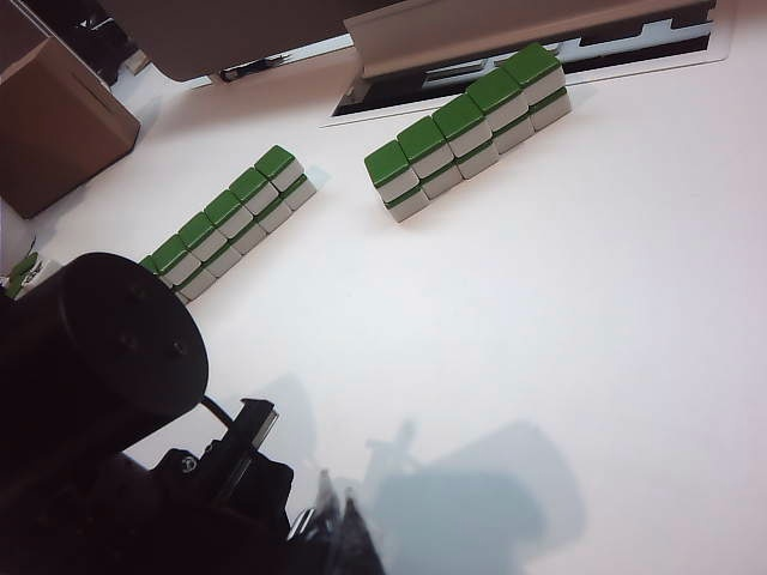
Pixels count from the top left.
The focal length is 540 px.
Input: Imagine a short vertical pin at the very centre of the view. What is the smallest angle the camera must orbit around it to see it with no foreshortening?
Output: 43°
